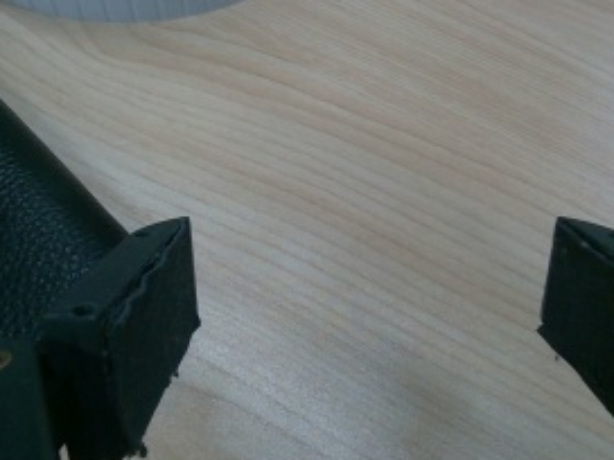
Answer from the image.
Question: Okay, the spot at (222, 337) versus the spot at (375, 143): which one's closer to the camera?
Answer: the spot at (222, 337)

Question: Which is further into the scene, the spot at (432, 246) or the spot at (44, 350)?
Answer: the spot at (432, 246)

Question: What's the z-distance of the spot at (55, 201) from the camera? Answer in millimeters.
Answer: approximately 129 mm

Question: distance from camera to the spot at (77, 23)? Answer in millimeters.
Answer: approximately 196 mm

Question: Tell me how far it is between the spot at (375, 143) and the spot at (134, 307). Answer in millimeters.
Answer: approximately 122 mm

